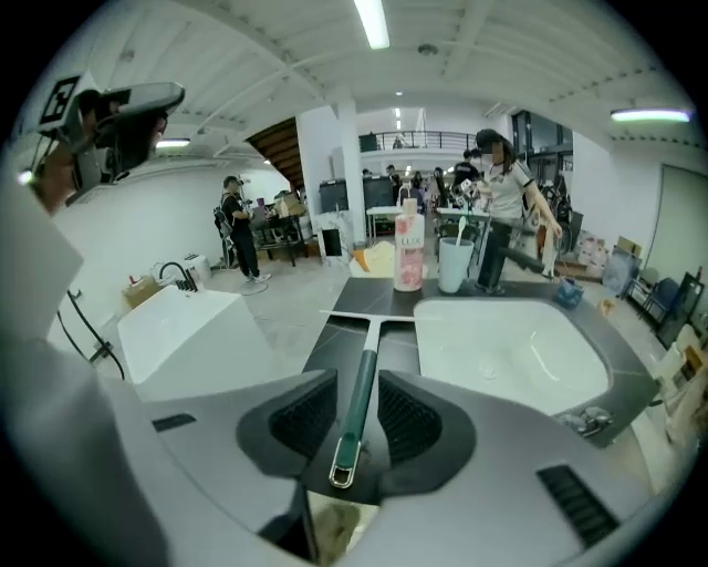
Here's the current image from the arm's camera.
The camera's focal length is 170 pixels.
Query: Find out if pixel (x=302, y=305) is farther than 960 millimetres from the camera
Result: Yes
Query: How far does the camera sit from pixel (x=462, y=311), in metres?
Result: ~0.333 metres
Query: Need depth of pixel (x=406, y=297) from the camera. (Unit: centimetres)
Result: ~39.9 centimetres
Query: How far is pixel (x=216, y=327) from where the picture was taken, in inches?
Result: ~29.2 inches
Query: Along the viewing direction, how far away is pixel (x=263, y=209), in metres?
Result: ~2.997 metres
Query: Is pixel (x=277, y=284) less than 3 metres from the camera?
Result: Yes
